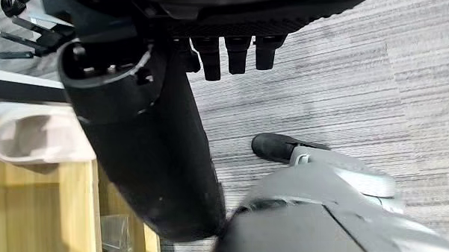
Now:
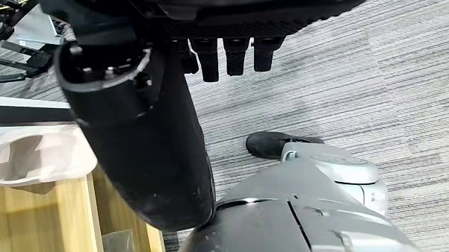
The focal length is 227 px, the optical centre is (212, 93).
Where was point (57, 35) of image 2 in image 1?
hidden
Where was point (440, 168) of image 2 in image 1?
[445, 189]
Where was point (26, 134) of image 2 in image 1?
[34, 113]
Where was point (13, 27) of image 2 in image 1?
[26, 4]
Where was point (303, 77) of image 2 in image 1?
[317, 82]
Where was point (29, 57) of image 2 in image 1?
[39, 35]
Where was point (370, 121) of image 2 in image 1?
[380, 134]
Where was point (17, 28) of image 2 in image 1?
[29, 5]
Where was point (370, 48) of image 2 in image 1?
[389, 59]
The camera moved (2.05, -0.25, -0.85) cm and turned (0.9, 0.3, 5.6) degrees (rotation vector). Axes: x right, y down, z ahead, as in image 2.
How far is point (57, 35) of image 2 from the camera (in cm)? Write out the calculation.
Same point in image 1: hidden, so can't triangulate
Depth ≈ 77.6 cm
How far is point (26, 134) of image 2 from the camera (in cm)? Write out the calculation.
Same point in image 1: (34, 113)
Lens distortion: small
With the camera's turn undone = (34, 113) rotated by (-0.9, -0.3, -5.6) degrees = (35, 134)
Disparity in x = 35 - 26 = 9 px, too small to triangulate
Depth ≈ 38.6 cm
